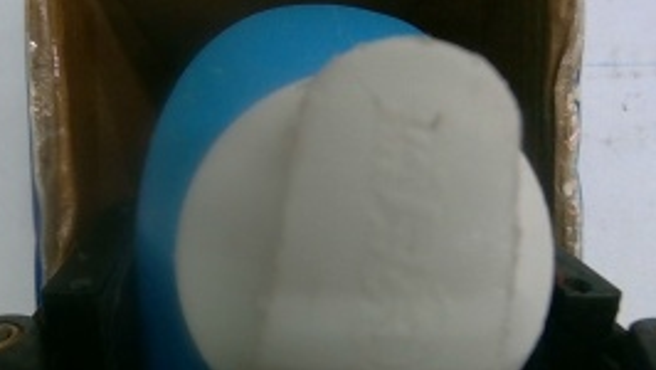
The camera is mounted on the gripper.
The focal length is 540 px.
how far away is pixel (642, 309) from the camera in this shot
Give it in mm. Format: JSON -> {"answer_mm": 282}
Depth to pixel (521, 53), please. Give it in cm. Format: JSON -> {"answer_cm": 11.4}
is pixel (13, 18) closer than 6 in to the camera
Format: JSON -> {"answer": false}
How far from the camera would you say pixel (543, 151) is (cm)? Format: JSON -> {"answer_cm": 10.6}
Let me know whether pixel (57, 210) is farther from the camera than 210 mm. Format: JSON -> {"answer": false}
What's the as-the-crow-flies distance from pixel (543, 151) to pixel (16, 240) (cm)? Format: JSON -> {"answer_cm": 24.5}
